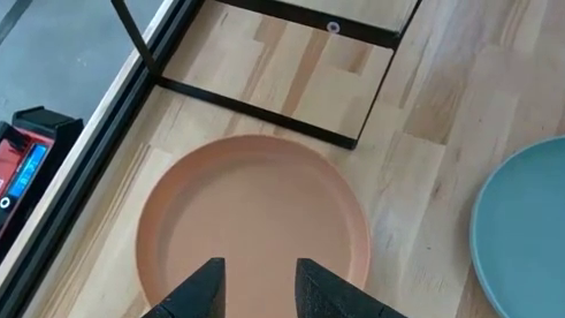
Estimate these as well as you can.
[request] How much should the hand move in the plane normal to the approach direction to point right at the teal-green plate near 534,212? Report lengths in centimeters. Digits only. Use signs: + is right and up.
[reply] (23.2, -4.7)
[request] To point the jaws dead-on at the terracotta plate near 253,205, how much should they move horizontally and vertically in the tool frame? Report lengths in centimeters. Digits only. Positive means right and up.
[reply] (0.9, -5.2)
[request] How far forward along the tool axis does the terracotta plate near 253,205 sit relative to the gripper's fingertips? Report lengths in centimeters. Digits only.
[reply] 21.1
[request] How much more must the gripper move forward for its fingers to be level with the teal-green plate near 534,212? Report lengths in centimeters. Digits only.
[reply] 18.1
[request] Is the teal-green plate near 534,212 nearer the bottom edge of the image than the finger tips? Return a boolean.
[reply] false
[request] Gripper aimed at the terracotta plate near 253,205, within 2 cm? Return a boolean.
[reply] false
